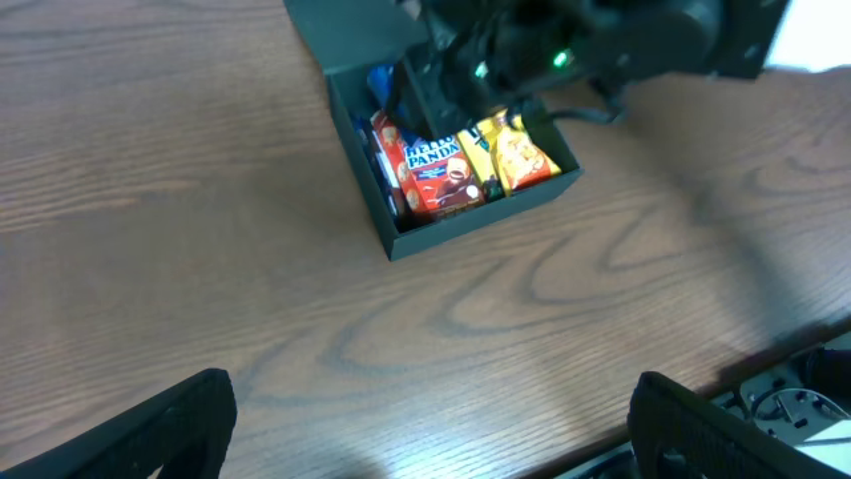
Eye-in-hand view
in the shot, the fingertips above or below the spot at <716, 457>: Above.
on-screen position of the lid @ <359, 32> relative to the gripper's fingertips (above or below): Above.
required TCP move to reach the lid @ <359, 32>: Left: 7.3 cm, up: 6.9 cm and forward: 43.0 cm.
